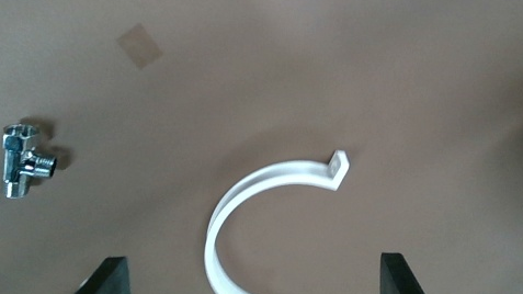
which closer to hand, the white curved clip seen at x=214, y=234 or the chrome valve seen at x=23, y=160	The white curved clip
